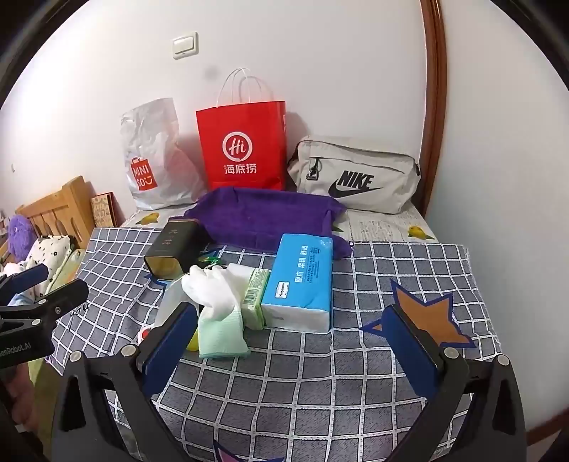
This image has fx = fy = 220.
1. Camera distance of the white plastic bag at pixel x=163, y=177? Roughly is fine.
51 centimeters.
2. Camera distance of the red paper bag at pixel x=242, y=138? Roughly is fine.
52 centimeters.
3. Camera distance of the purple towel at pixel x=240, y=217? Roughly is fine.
53 centimeters.
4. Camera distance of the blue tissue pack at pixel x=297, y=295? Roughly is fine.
27 centimeters.
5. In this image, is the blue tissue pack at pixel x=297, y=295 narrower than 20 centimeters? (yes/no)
Yes.
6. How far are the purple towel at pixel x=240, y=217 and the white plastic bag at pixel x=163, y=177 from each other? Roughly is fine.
25 centimeters.
